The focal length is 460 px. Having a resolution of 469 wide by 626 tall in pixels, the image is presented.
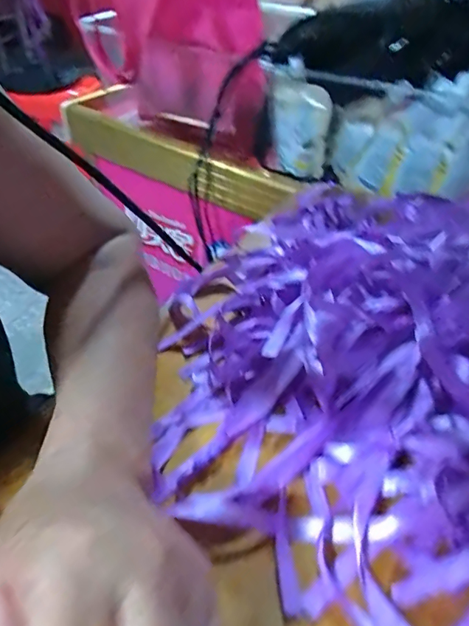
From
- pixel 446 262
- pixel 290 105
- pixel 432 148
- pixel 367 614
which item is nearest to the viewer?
pixel 367 614

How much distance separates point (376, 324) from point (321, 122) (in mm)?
351

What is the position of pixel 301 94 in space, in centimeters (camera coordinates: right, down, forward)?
(7.9, -25.6, 53.7)

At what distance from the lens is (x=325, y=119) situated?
545mm

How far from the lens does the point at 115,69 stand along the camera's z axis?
578 millimetres

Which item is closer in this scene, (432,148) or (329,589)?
(329,589)

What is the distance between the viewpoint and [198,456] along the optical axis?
257 mm

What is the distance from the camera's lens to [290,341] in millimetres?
289

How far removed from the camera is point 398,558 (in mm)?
218

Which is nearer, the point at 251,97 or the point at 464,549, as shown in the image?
the point at 464,549

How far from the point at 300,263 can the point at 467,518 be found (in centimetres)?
20.9

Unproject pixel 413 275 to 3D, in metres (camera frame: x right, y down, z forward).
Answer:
(0.119, -0.025, 0.306)

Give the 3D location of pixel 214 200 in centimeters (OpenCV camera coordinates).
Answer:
(-2.8, -16.1, 65.7)

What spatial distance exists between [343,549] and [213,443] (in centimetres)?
8.7

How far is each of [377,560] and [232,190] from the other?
0.51 metres

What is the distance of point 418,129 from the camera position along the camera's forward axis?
0.50m

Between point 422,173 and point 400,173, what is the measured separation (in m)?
0.03

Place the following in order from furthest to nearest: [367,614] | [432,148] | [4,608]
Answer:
[432,148], [367,614], [4,608]

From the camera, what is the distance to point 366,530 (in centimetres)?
22.2

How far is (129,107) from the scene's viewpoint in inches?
28.66

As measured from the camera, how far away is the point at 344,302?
0.991 feet

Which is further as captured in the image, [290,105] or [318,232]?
[290,105]

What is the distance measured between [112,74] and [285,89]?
22.0 centimetres
